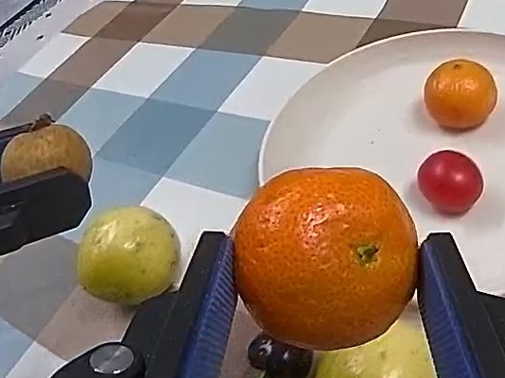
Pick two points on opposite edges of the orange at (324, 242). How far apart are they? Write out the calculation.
Actual span ≈ 3.9 cm
Opposite edges: (324, 168), (324, 350)
Span in the image = 350 - 168 = 182 px
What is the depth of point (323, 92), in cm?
35.3
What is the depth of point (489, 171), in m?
0.30
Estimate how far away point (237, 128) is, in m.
0.37
